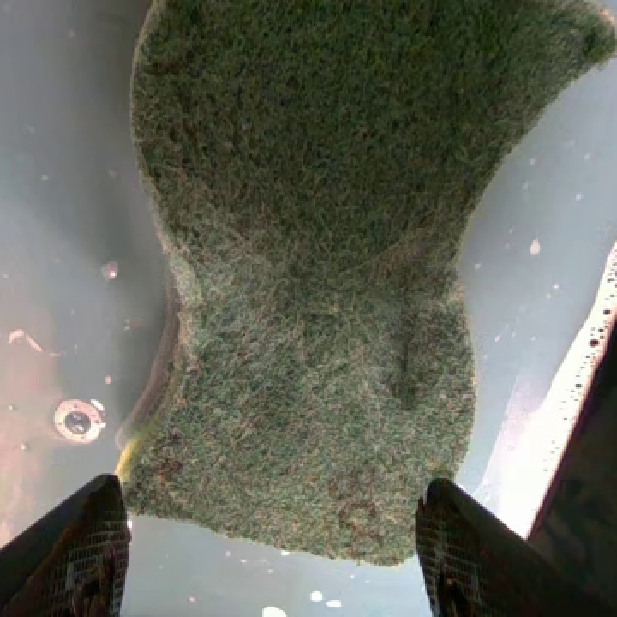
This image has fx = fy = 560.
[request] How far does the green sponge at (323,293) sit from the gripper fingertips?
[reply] 3.9 cm.
